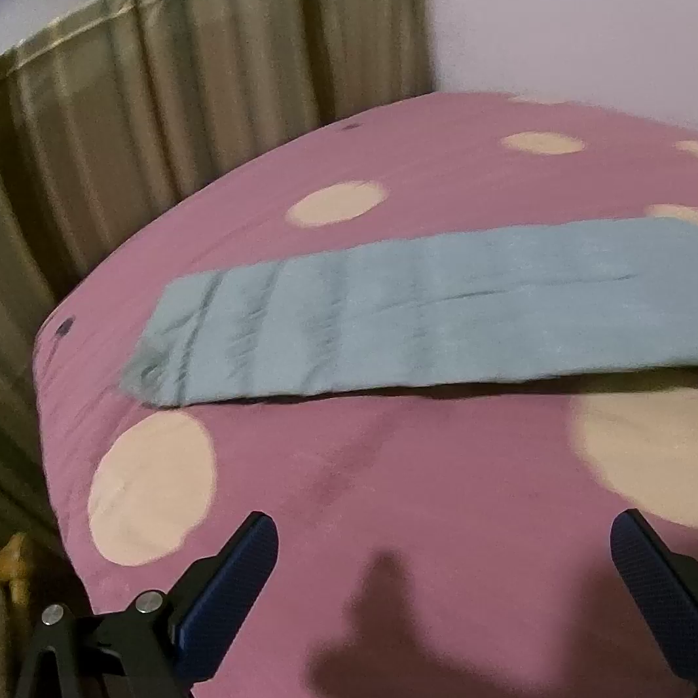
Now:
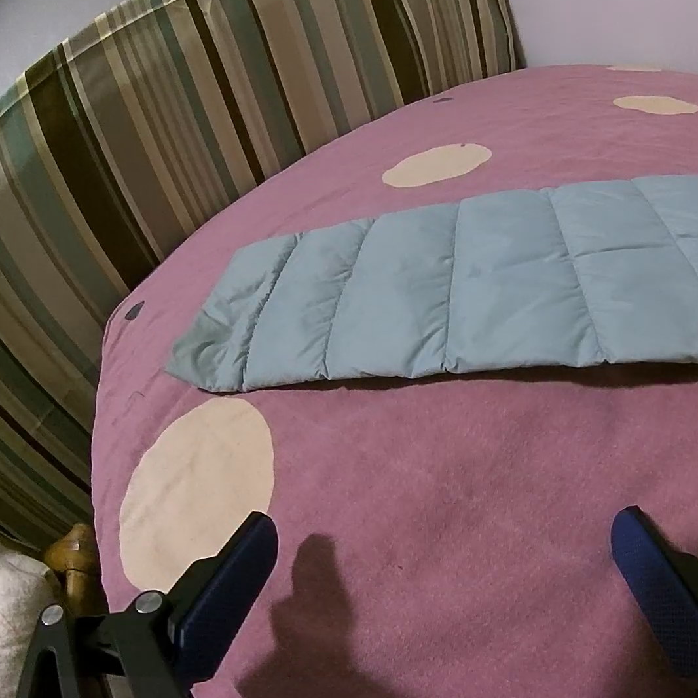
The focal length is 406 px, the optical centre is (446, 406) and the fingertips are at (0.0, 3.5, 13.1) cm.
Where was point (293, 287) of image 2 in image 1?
[219, 322]
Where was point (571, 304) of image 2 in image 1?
[424, 339]
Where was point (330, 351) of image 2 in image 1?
[251, 376]
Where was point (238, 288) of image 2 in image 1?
[172, 320]
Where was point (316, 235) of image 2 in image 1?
[236, 275]
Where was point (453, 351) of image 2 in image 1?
[338, 375]
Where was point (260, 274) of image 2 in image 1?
[190, 309]
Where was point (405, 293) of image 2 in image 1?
[305, 330]
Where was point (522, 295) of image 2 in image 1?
[390, 333]
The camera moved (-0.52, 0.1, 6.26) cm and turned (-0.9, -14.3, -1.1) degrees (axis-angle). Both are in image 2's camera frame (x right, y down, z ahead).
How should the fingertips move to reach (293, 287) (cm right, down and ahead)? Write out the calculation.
In image 1: (219, 322)
Lens distortion: too large to triangulate
Estimated depth ≈ 19.9 cm
Right of the camera ≈ -8.2 cm
Down from the camera ≈ -6.3 cm
Offset = (right, down, depth) - fingertips = (-8.2, -6.3, 19.9) - (0.0, 3.5, 13.1) = (-8.2, -9.8, 6.8) cm
Is that point where the fingertips would close? no
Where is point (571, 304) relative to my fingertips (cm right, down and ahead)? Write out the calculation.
In image 1: (424, 339)
Lens distortion: too large to triangulate
Estimated depth ≈ 13.9 cm
Right of the camera ≈ 4.5 cm
Down from the camera ≈ -3.7 cm
Offset = (right, down, depth) - fingertips = (4.5, -3.7, 13.9) - (0.0, 3.5, 13.1) = (4.5, -7.2, 0.8) cm
Is that point where the fingertips would close? no
